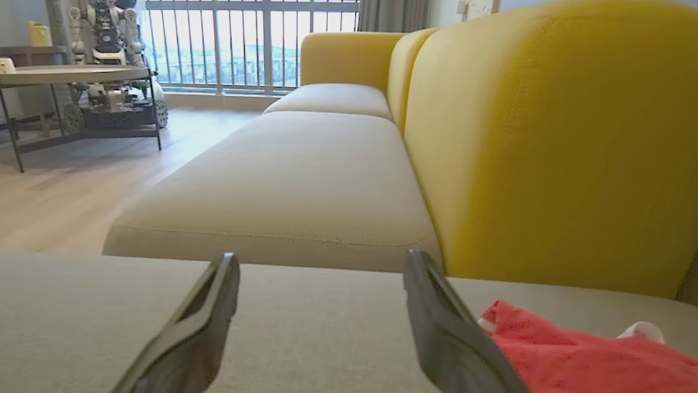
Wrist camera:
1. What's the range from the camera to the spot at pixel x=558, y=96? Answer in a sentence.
It's 0.52 m away.
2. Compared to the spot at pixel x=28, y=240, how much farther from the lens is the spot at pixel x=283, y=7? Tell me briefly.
Estimated 2.47 m.
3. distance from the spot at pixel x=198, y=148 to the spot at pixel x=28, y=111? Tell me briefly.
~1.27 m
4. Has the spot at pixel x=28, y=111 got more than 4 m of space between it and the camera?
No
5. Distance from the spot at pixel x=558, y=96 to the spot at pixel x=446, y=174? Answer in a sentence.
It comes to 0.26 m.
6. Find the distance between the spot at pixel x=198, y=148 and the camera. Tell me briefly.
2.48 m or so.
